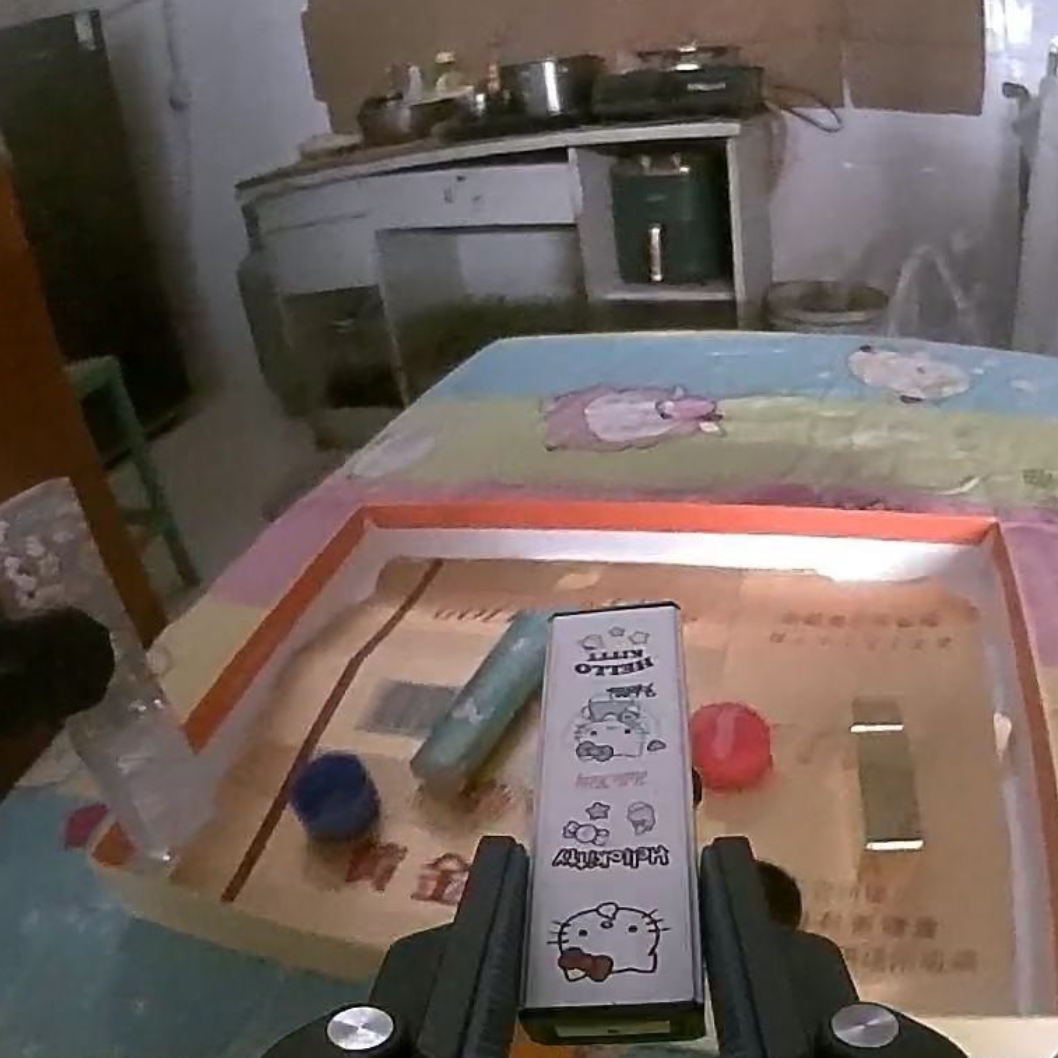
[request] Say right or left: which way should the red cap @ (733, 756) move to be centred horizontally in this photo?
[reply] left
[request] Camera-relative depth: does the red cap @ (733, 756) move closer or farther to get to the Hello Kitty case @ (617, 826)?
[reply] closer
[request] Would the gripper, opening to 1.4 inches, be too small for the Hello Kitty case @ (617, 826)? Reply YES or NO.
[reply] NO.
